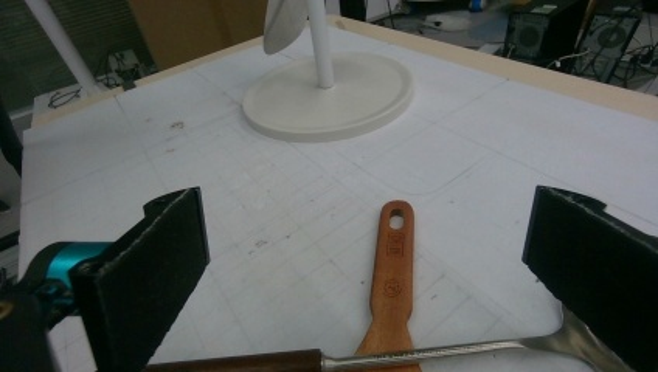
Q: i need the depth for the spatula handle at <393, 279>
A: I'd say 8.2 in.
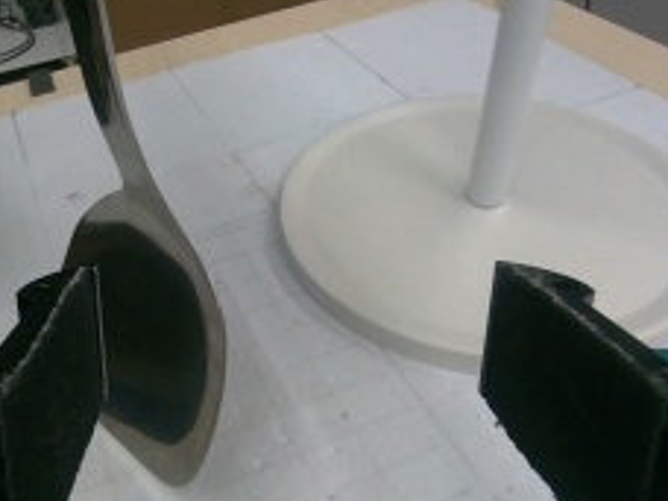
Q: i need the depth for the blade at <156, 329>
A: I'd say 8.0 in.
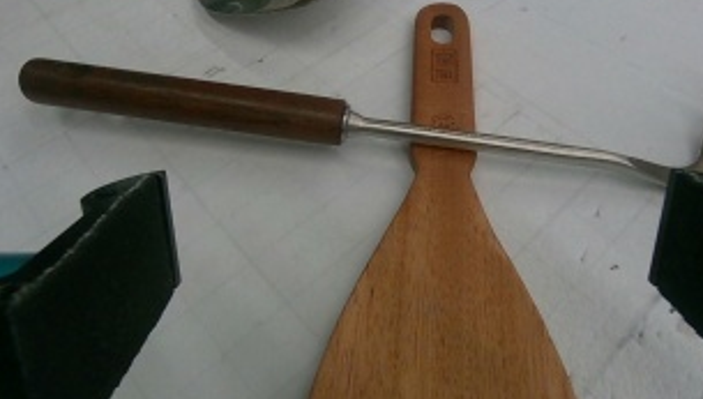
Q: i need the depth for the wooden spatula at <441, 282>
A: I'd say 6.2 in.
